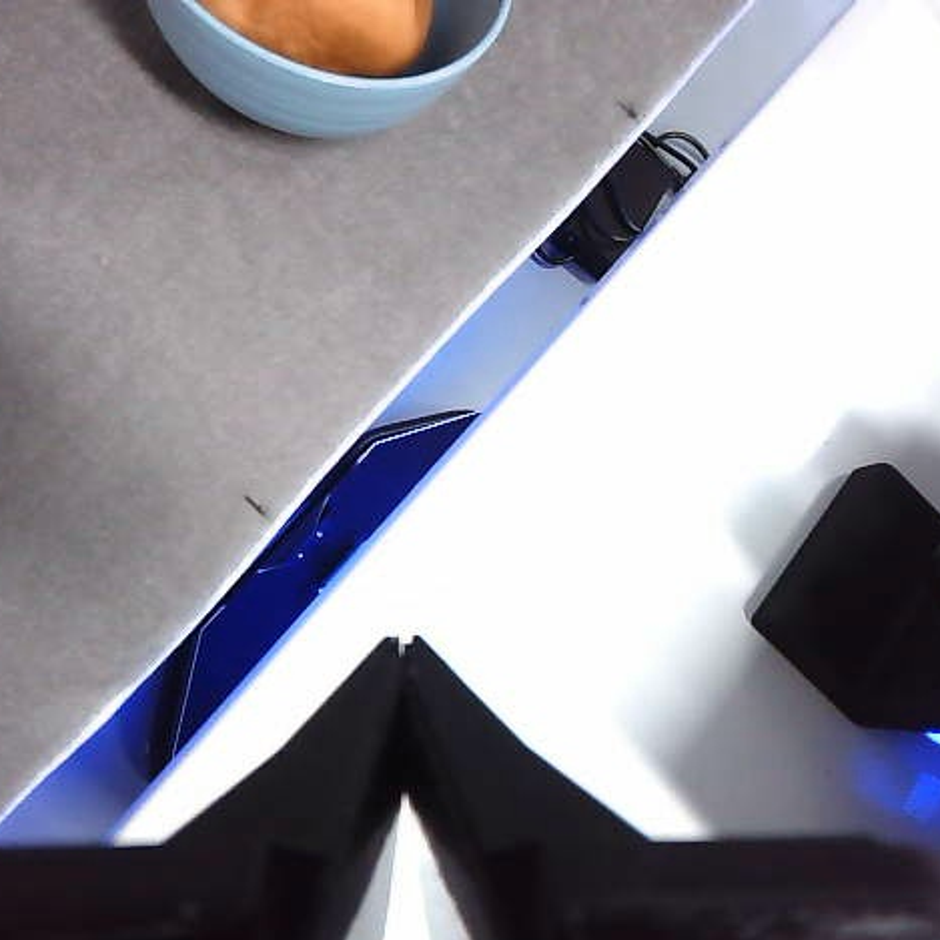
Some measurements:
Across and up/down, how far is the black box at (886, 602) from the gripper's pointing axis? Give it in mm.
Right 176 mm; down 87 mm.
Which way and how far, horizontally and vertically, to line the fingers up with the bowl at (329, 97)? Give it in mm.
Left 22 mm; up 83 mm.
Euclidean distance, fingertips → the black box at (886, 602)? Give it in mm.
275 mm.
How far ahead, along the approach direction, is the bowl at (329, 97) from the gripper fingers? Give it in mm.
185 mm.
